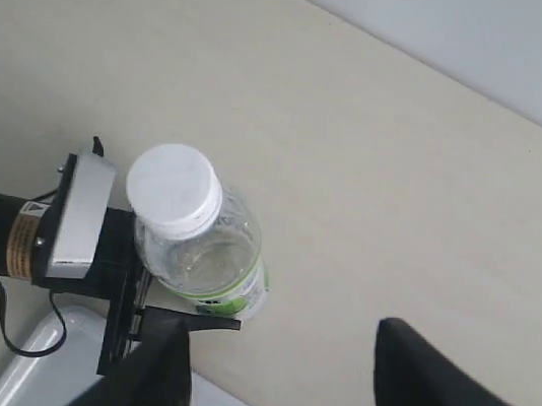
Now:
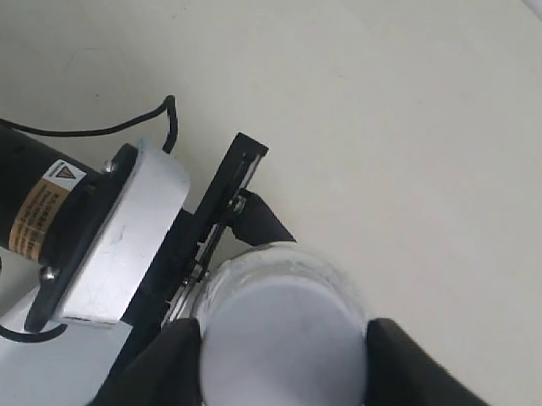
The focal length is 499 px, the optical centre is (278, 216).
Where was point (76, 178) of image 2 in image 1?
[43, 208]
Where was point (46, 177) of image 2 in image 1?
[22, 212]
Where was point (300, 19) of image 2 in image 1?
[190, 66]
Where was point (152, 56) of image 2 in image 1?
[84, 125]
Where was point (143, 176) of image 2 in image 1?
[82, 168]
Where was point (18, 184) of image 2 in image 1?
[4, 219]
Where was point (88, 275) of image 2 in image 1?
[64, 239]
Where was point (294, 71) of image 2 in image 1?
[196, 103]
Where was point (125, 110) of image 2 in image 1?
hidden
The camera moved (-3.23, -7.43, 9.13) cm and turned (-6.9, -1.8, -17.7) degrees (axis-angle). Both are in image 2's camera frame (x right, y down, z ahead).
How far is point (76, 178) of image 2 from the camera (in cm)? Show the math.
Same point in image 1: (43, 208)
Lens distortion: small
With the camera's turn undone = (43, 208) rotated by (6.9, 1.8, 17.7) degrees = (80, 80)
Parallax in y = 80 - 178 = -98 px
Pixels from centre = 80 - 216 = -136 px
Depth = (focal length * move down - pixels from centre * move ahead) / parallax = (499 * (-7.43) - (-136) * 9.13) / (-98) = (-3707.57 - (-1241.68)) / (-98) = -2465.89 / (-98) = 25.2 cm
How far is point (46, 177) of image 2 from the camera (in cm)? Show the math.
Same point in image 1: (22, 212)
Lens distortion: small
With the camera's turn undone = (22, 212) rotated by (6.9, 1.8, 17.7) degrees = (60, 77)
Parallax in y = 77 - 177 = -100 px
Pixels from centre = 77 - 216 = -139 px
Depth = (focal length * move down - pixels from centre * move ahead) / parallax = (499 * (-7.43) - (-139) * 9.13) / (-100) = (-3707.57 - (-1269.07)) / (-100) = -2438.5 / (-100) = 24.4 cm
